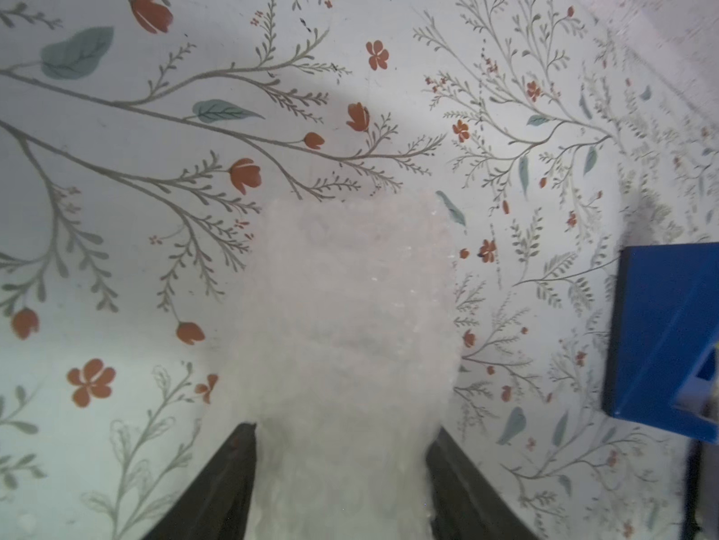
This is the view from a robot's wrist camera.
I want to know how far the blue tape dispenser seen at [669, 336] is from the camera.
~0.27 m
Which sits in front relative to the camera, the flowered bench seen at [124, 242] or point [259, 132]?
the flowered bench seen at [124, 242]
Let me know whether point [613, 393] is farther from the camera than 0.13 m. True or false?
true
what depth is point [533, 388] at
~0.23 m
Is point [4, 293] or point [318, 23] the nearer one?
point [4, 293]
